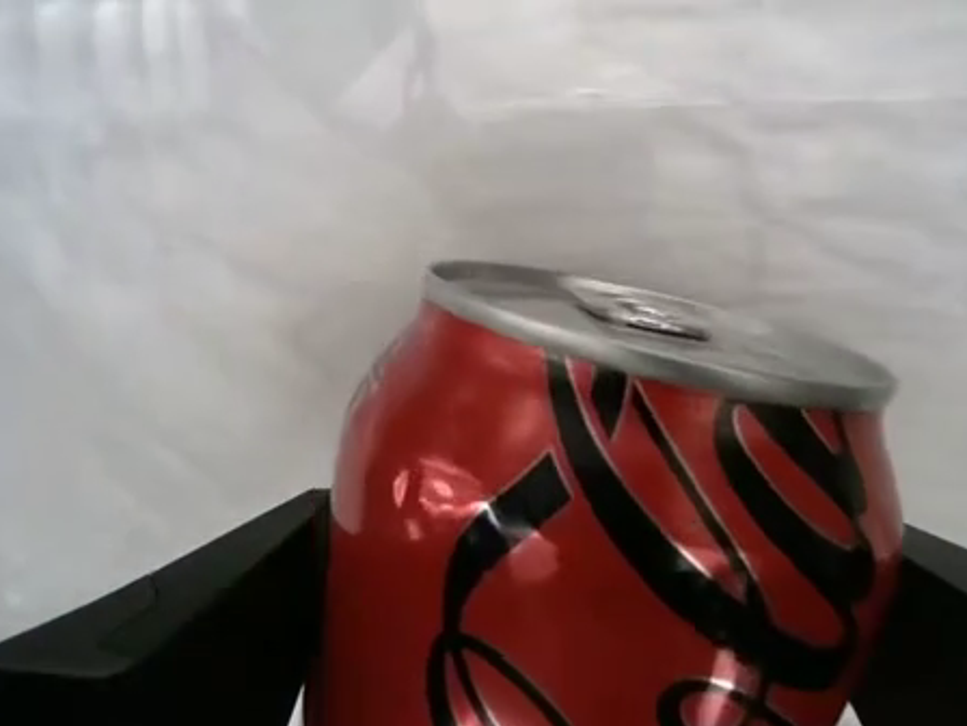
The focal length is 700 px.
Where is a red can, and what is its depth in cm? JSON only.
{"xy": [607, 552], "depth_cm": 7.2}
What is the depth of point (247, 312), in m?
0.126
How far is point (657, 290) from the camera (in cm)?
12.0
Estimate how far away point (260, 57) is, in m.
0.114
